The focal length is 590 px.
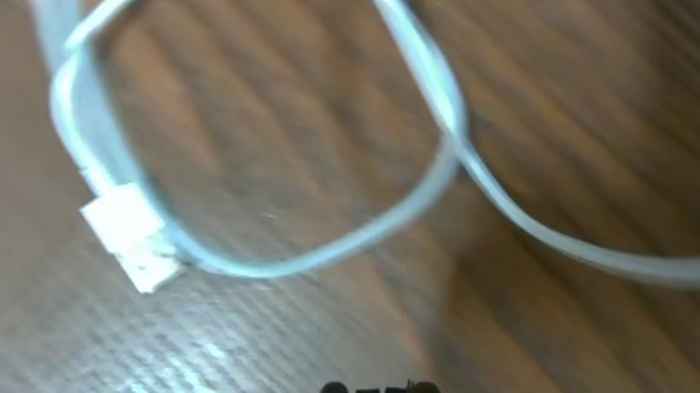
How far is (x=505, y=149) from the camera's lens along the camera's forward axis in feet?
0.46

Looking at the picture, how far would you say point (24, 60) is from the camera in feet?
0.51

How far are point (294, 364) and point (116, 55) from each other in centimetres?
9.0

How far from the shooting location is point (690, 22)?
13.8 cm

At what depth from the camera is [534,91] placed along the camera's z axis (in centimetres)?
14.1

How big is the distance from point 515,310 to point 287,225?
59 millimetres

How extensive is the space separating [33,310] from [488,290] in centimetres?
11.5

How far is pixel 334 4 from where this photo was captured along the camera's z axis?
0.483 ft

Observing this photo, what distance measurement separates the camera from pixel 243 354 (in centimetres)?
14.6

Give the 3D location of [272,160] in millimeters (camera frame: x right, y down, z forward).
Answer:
(-19, -9, 147)

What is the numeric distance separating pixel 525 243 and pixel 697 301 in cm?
4.3

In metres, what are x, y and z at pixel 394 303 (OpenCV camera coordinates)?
(0.011, 0.026, 0.142)

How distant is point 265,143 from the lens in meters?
0.15

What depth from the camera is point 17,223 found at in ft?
0.50

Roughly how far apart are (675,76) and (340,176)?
3.31 inches

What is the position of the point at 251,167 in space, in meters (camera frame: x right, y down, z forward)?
(-0.024, -0.007, 0.148)

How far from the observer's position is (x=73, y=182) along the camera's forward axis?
0.15 meters

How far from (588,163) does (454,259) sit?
4.0 cm
